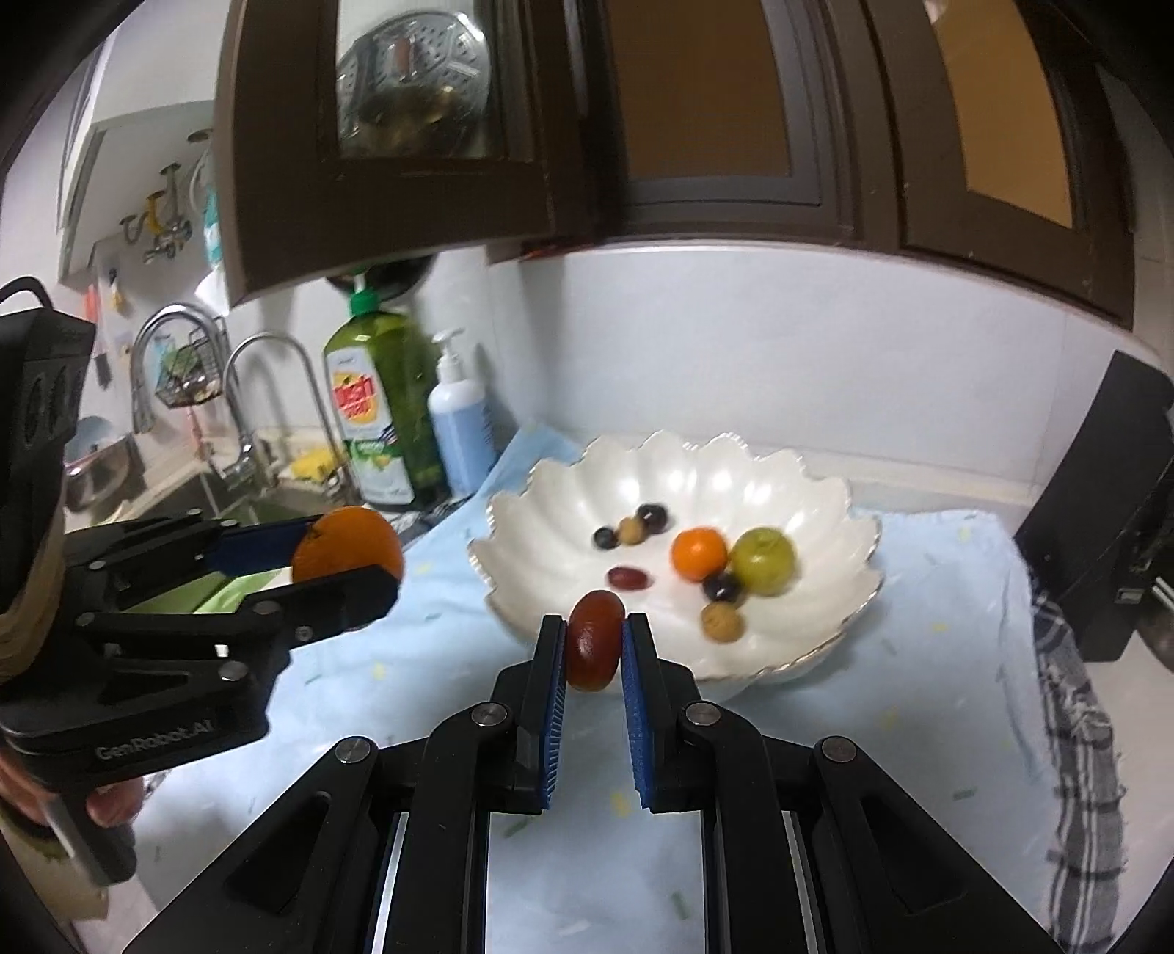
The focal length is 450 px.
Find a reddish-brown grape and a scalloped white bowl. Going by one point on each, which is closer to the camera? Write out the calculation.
Reddish-brown grape: pixel (595, 641), depth ~ 11.5 cm
Scalloped white bowl: pixel (822, 507), depth ~ 32.5 cm
Depths: 11.5 < 32.5
Closer: reddish-brown grape
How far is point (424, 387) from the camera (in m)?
0.438
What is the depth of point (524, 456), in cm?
47.5
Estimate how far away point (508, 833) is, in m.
0.185
